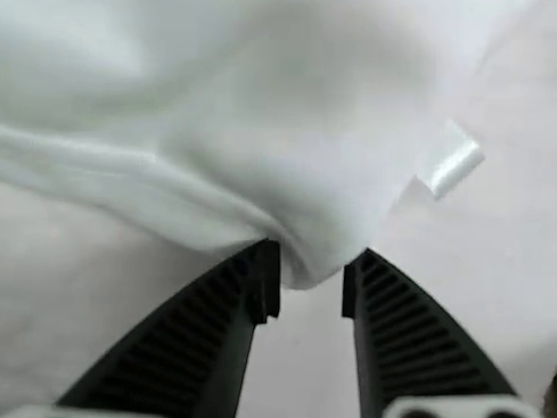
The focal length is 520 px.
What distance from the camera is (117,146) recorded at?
133 millimetres

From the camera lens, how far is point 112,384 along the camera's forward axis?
0.098m

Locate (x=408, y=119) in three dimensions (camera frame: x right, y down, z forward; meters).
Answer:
(0.036, -0.025, 0.141)

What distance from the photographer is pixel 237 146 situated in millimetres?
137

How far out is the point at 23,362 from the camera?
14.0 centimetres

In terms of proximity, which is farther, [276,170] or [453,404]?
[276,170]

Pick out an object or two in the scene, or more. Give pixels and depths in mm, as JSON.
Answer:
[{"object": "small label", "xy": [448, 156], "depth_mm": 139}]

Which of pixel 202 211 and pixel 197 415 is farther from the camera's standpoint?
pixel 202 211

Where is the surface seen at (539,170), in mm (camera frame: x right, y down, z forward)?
(69, -10, 135)

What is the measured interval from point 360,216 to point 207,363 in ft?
0.201

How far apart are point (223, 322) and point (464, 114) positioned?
79 mm

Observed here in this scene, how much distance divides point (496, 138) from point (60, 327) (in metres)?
0.119

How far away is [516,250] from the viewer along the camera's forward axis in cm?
15.0

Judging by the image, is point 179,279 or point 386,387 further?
point 179,279

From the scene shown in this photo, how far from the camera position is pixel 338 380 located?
0.550 feet

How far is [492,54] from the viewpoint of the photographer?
116 mm

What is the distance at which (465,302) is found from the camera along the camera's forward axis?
15.9 cm

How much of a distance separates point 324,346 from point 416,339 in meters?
0.054
